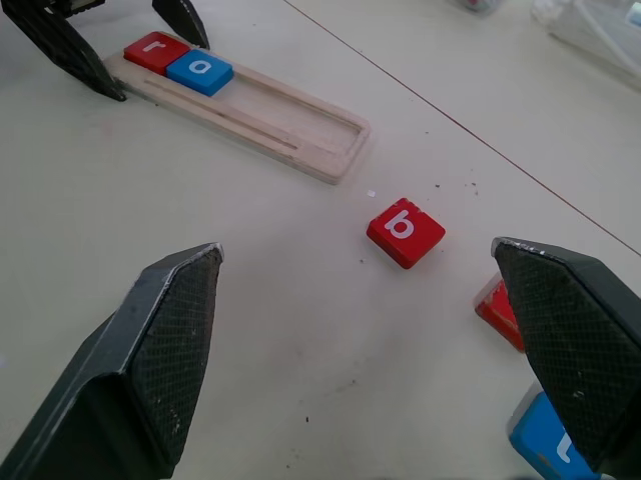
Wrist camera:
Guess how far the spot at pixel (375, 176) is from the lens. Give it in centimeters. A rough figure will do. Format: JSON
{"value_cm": 23}
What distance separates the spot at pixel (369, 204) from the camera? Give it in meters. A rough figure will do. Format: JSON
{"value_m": 0.22}
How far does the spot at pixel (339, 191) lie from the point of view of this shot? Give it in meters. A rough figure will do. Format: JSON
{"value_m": 0.22}
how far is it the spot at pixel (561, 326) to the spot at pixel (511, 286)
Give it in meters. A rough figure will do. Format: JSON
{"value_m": 0.02}
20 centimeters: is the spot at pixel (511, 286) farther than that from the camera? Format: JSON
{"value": false}
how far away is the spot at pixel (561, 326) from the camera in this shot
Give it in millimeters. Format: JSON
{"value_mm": 74}
